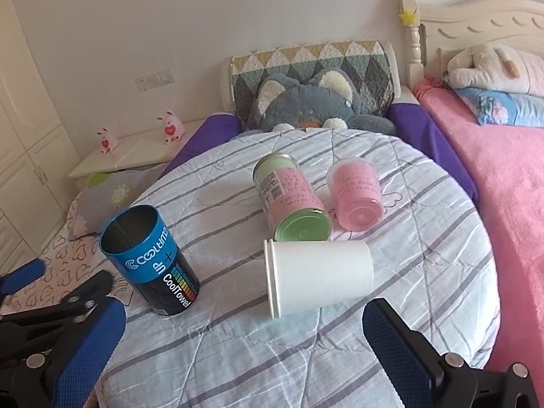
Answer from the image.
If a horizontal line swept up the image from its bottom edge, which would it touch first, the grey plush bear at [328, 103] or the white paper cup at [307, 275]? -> the white paper cup
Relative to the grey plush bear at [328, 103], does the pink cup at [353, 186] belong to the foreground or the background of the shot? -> the foreground
